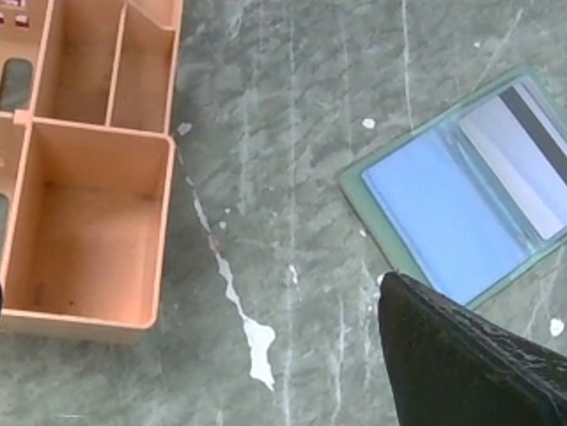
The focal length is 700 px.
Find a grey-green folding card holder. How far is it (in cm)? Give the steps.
Pixel: (468, 199)
Edges: (462, 101), (555, 246)
Apparent span = √((555 − 462)² + (246 − 101)²) = 172 px
Actual span ≈ 10.1 cm
Depth = focal length × actual span / apparent span = 700 × 10.1 / 172 = 41.1 cm
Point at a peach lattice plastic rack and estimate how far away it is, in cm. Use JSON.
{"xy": [85, 217], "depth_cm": 37.4}
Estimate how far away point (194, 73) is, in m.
0.412
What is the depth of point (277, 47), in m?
0.425
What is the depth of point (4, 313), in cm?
27.4
